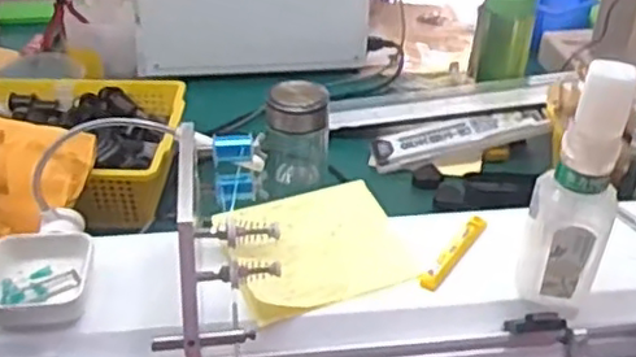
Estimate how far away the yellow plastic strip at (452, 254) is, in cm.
68.9
